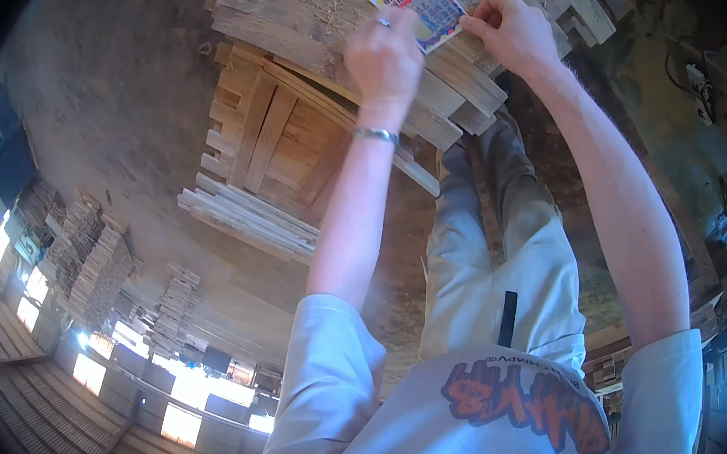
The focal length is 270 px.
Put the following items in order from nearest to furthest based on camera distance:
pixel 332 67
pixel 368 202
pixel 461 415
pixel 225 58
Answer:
pixel 461 415 → pixel 368 202 → pixel 332 67 → pixel 225 58

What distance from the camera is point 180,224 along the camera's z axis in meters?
1.886

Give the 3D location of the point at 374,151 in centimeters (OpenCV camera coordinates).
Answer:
(1.2, -8.1, 28.2)

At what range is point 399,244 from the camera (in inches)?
59.82

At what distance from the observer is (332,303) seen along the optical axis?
10.41 inches

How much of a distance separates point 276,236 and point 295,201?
106 mm

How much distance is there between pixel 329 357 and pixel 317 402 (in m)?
0.045

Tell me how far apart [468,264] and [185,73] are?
4.373ft

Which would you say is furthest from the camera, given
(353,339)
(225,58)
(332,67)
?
(225,58)

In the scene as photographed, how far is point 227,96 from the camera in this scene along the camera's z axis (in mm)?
492

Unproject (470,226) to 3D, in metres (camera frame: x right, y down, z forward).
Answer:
(0.261, -0.002, 0.626)

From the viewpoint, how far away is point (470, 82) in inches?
11.90

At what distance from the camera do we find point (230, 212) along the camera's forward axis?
637 millimetres

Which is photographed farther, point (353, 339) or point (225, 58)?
point (225, 58)

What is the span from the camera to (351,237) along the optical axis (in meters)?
0.280

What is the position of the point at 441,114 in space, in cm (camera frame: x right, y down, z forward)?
(11.1, -16.1, 35.1)

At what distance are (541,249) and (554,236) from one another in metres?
0.046

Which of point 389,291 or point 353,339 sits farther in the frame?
point 389,291

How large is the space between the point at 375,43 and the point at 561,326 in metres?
0.482

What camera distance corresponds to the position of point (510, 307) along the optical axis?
0.390 m

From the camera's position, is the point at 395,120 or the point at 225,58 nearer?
the point at 395,120

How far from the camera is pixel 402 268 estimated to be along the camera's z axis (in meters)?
1.638

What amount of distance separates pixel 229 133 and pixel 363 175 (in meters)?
0.455
